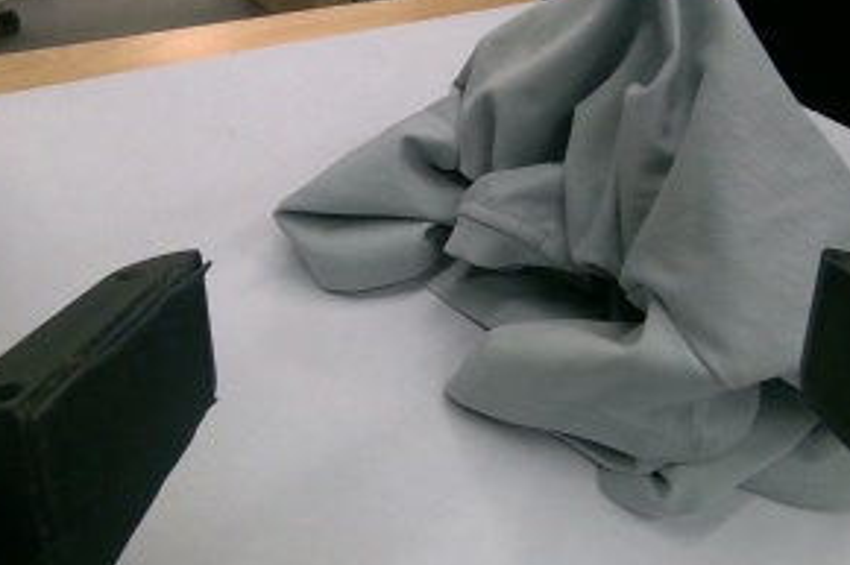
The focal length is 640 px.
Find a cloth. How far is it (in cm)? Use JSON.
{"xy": [614, 197], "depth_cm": 24.5}
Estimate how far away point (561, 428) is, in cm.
23.4
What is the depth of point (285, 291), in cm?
28.9
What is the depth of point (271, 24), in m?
0.552
